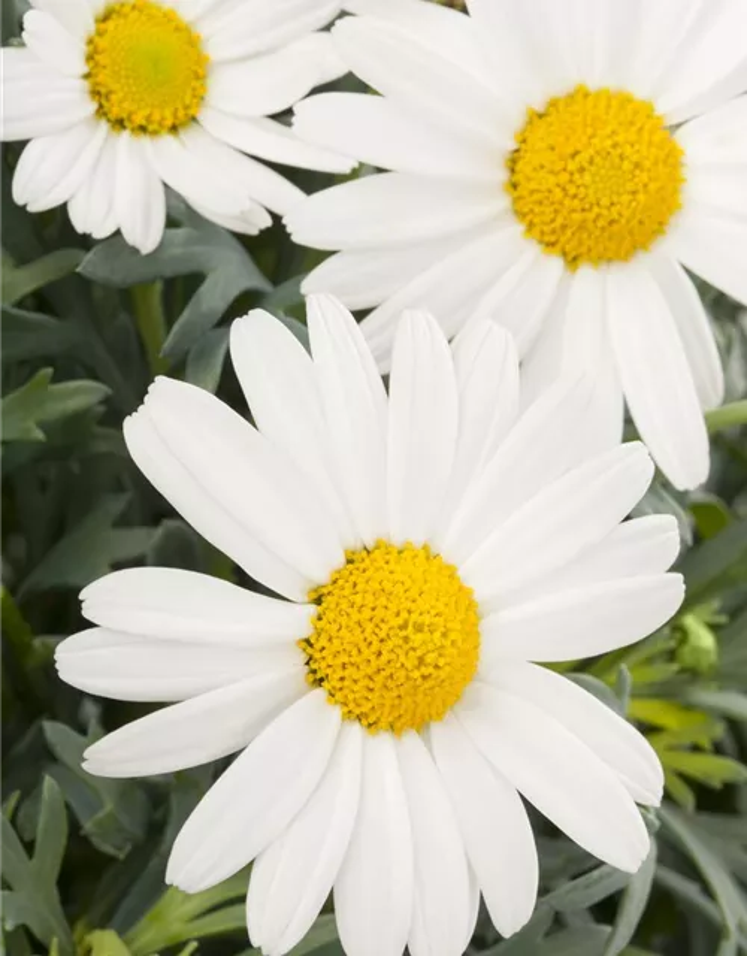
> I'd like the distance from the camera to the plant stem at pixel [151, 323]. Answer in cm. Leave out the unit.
18
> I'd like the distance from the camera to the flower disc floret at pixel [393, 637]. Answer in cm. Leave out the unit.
15
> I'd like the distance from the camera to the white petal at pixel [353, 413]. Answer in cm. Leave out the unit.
15
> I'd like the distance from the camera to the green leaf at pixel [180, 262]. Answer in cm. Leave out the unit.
17
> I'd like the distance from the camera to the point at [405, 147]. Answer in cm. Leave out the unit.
16
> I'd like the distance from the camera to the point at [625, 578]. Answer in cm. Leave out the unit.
15
